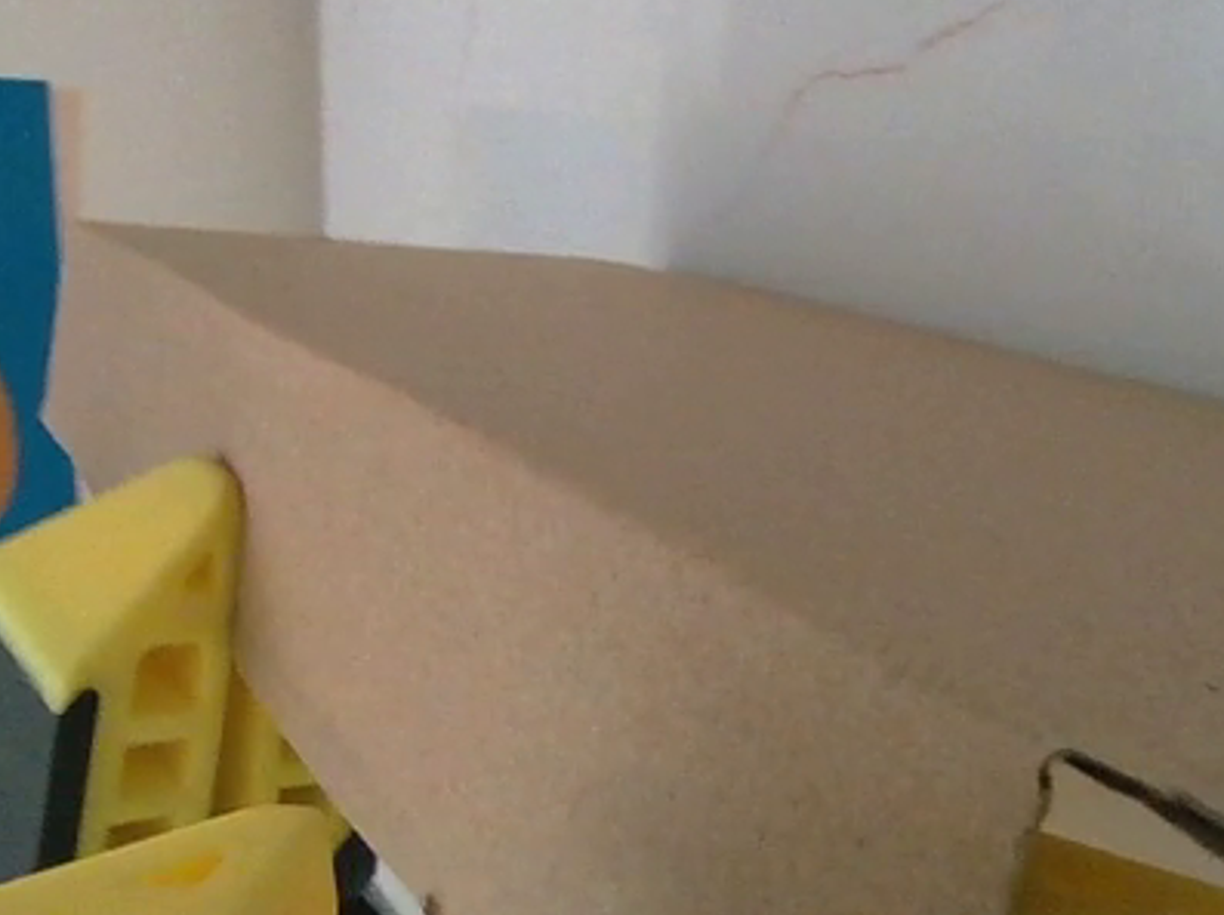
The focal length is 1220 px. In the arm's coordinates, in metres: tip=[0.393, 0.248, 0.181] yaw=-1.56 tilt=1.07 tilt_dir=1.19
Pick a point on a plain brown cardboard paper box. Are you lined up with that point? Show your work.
Plain brown cardboard paper box: at (689, 614)
Going straight down, the gripper lands at: (670, 852)
Gap right in the picture ≈ -0.001 m
Gap up in the picture ≈ 0.018 m
Picture right, in the arm's axes = (cos(yaw), sin(yaw)) = (cos(-1.56), sin(-1.56)) = (0.011, -1.000)
Picture up, in the arm's axes = (-sin(yaw), cos(yaw)) = (1.000, 0.011)
Move = gap right * picture right + gap up * picture up = -0.001 * (0.011, -1.000) + 0.018 * (1.000, 0.011) = (0.018, 0.001) m
Target = tip + move = (0.393, 0.248) + (0.018, 0.001) = (0.411, 0.249) m
Distance to move = sqrt(0.018^2 + 0.001^2) = 0.018 m
Lined up (within 0.02 m)? 0.018 < 0.02, so yes
